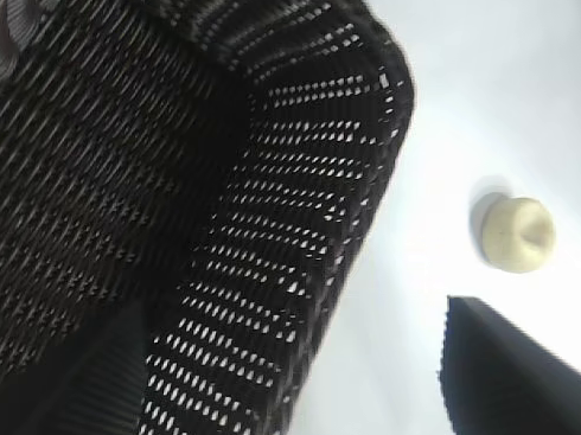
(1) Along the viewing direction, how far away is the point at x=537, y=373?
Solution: 93 millimetres.
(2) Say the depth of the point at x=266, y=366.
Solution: 263 millimetres.
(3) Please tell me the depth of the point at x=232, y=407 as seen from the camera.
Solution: 266 millimetres.
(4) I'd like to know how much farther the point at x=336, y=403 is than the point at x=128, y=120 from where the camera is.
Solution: 85 millimetres.
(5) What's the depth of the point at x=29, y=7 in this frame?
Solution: 245 millimetres.
